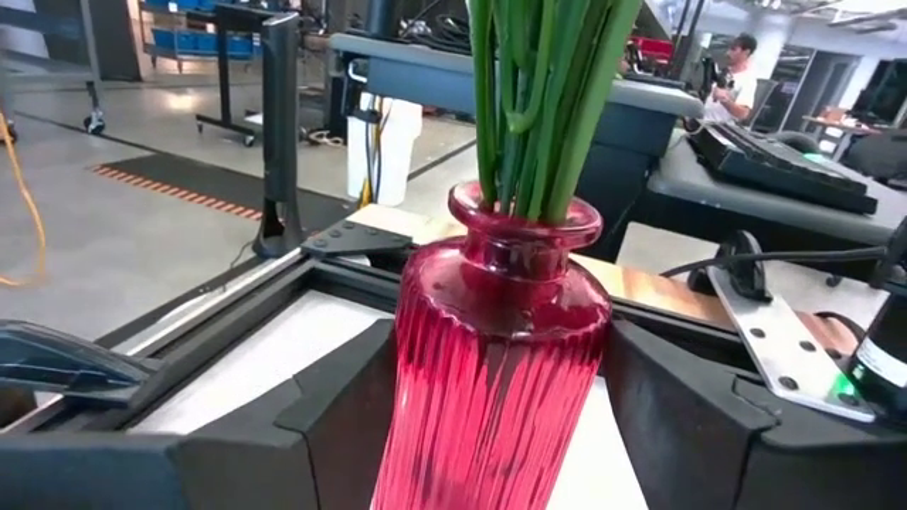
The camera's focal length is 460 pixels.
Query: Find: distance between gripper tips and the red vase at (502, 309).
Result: 14 millimetres
